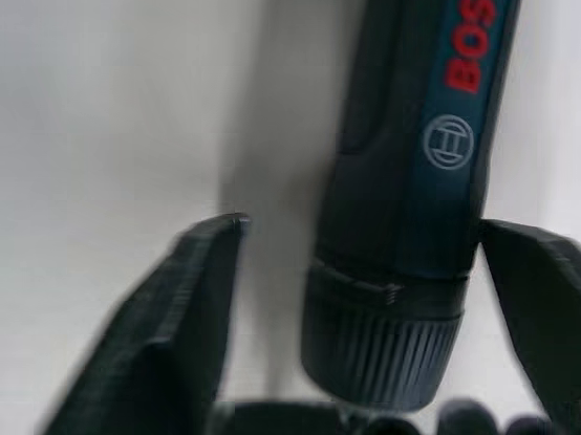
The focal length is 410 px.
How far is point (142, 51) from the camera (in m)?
0.10
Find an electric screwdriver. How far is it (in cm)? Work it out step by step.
Position in the image: (400, 215)
Endpoints: (339, 148), (486, 176)
Apparent span = √((486 − 339)² + (176 − 148)²) = 150 px
Real span ≈ 3.5 cm
Depth = focal length × real span / apparent span = 410 × 3.5 / 150 = 9.6 cm
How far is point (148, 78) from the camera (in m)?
0.10
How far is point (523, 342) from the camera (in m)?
0.09
